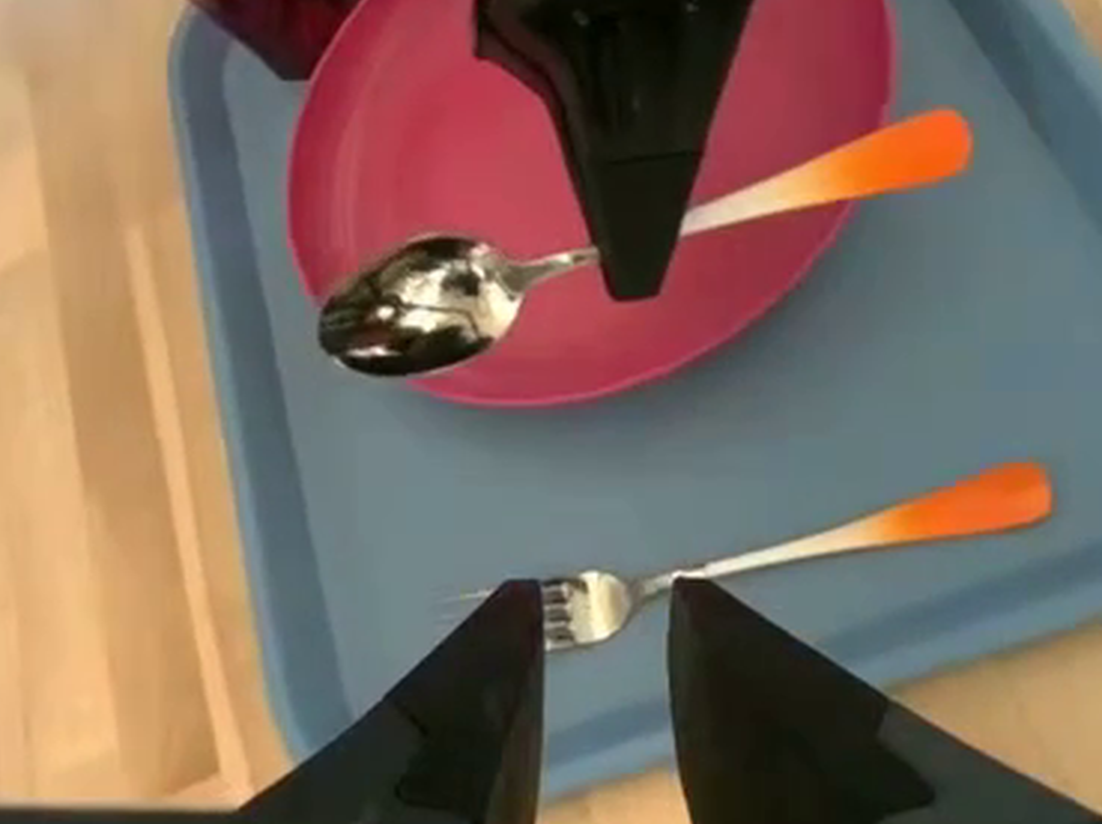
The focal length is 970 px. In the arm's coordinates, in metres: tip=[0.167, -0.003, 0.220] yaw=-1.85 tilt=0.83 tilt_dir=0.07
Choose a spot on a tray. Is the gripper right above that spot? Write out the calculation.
Tray: at (1028, 317)
Spot straight below the gripper: (803, 800)
Offset right in the image ≈ 0.096 m
Offset up in the image ≈ 0.154 m
Image right, in the arm's axes = (cos(yaw), sin(yaw)) = (cos(-1.85), sin(-1.85)) = (-0.276, -0.961)
Image up, in the arm's axes = (-sin(yaw), cos(yaw)) = (0.961, -0.276)
Move = offset right × image right + offset up × image up = 0.096 × (-0.276, -0.961) + 0.154 × (0.961, -0.276) = (0.121, -0.135) m
New position = tip + move = (0.167, -0.003) + (0.121, -0.135) = (0.288, -0.138) m
Distance to move = √(0.121² + (-0.135)²) = 0.181 m
Lined up (within 0.02 m)? 0.181 ≥ 0.02, so no
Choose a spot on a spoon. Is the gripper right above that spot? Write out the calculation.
Spoon: at (425, 306)
Spot straight below the gripper: (803, 800)
Offset right in the image ≈ -0.062 m
Offset up in the image ≈ 0.105 m
Image right, in the arm's axes = (cos(yaw), sin(yaw)) = (cos(-1.85), sin(-1.85)) = (-0.276, -0.961)
Image up, in the arm's axes = (-sin(yaw), cos(yaw)) = (0.961, -0.276)
Move = offset right × image right + offset up × image up = -0.062 × (-0.276, -0.961) + 0.105 × (0.961, -0.276) = (0.118, 0.031) m
New position = tip + move = (0.167, -0.003) + (0.118, 0.031) = (0.285, 0.028) m
Distance to move = √(0.118² + 0.031²) = 0.122 m
Lined up (within 0.02 m)? 0.122 ≥ 0.02, so no
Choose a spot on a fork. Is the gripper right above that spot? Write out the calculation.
Fork: at (995, 500)
Spot straight below the gripper: (803, 800)
Offset right in the image ≈ 0.073 m
Offset up in the image ≈ 0.091 m
Image right, in the arm's axes = (cos(yaw), sin(yaw)) = (cos(-1.85), sin(-1.85)) = (-0.276, -0.961)
Image up, in the arm's axes = (-sin(yaw), cos(yaw)) = (0.961, -0.276)
Move = offset right × image right + offset up × image up = 0.073 × (-0.276, -0.961) + 0.091 × (0.961, -0.276) = (0.067, -0.095) m
New position = tip + move = (0.167, -0.003) + (0.067, -0.095) = (0.234, -0.098) m
Distance to move = √(0.067² + (-0.095)²) = 0.116 m
Lined up (within 0.02 m)? 0.116 ≥ 0.02, so no
